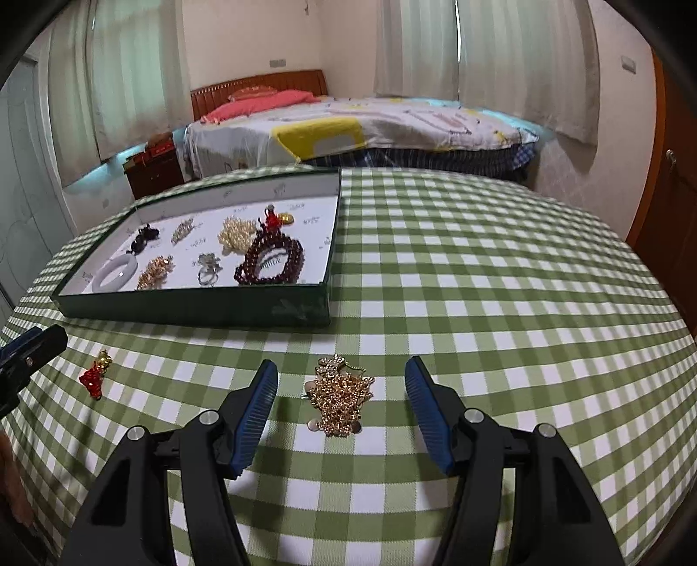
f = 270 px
Q: i need the depth for the green-and-white checked cloth at [479, 283]
Reply in plain English.
A: The depth is 7.3 inches.
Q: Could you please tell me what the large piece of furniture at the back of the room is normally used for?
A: Sleeping or resting.
Q: I need to know if the spot at pixel [403, 452] is closer than 9 inches to the camera. Return a boolean.
A: true
Q: Tell me the distance between the spot at pixel [186, 333] and the spot at pixel [454, 86]. Reply in plain English.
A: roughly 74.9 inches
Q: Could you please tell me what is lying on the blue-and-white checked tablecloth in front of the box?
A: The cloth is actually green and white; gold-coloured jewelry lies there.
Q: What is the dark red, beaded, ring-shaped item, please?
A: A beaded bracelet.
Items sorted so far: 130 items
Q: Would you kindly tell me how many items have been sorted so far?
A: So far, 130 items have been sorted.
Q: Now find how far the green-and-white checked cloth at [479, 283] is from the spot at pixel [488, 164]. Reply in plain English.
A: Estimated: 40.0 inches.
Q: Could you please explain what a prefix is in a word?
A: A prefix is a group of letters added to the start of a word to change its meaning, such as "un" in "unhappy".
